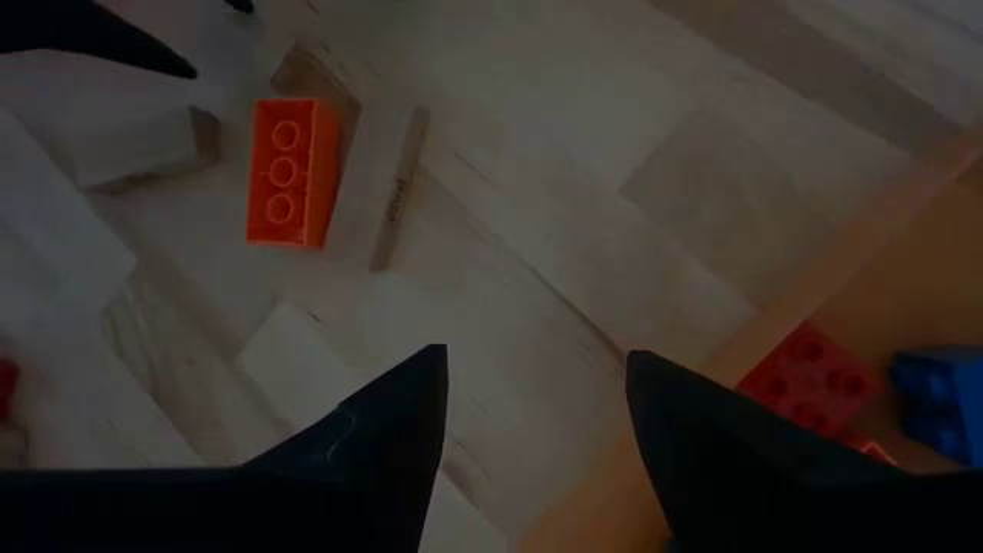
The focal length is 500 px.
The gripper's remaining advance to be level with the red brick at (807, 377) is 4.6cm.
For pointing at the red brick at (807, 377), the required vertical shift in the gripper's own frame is down.
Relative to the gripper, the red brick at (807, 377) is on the right.
